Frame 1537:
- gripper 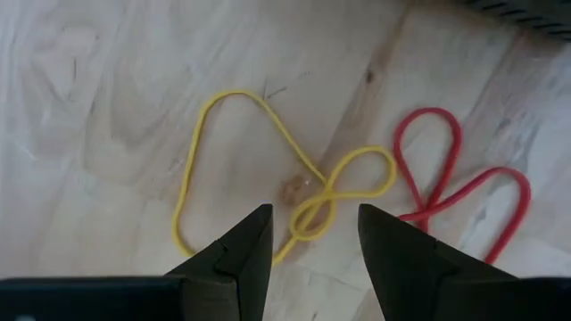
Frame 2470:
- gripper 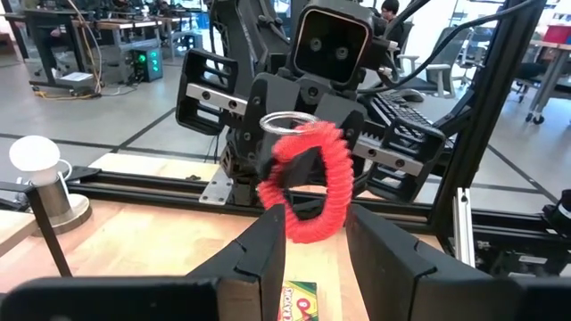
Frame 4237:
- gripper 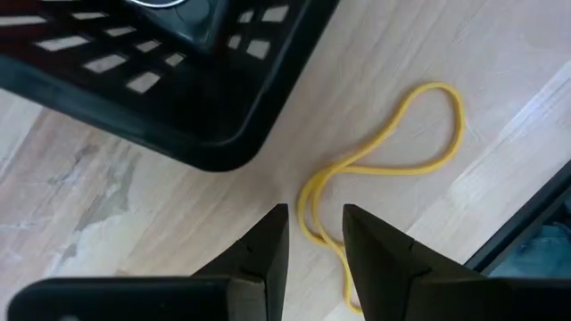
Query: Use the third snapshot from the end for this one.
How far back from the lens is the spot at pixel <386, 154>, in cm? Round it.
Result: 12
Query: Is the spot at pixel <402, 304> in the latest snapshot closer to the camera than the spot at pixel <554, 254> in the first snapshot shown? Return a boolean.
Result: True
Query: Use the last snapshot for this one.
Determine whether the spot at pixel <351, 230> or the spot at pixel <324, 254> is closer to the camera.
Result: spot at pixel <351, 230>
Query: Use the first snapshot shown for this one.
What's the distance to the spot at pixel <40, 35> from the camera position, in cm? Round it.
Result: 11
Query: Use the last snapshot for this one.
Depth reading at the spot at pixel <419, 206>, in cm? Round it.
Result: 13
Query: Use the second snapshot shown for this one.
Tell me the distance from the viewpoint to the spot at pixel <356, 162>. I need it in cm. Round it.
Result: 21
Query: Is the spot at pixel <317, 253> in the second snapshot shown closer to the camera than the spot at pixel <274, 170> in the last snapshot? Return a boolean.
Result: False
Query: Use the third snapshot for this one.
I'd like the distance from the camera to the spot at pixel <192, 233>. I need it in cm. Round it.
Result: 11
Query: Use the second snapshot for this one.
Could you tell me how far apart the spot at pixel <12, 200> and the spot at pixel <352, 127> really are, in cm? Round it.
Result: 63
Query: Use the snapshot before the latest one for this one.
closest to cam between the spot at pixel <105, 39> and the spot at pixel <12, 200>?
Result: spot at pixel <12, 200>
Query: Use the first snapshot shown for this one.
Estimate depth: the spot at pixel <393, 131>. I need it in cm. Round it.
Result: 12
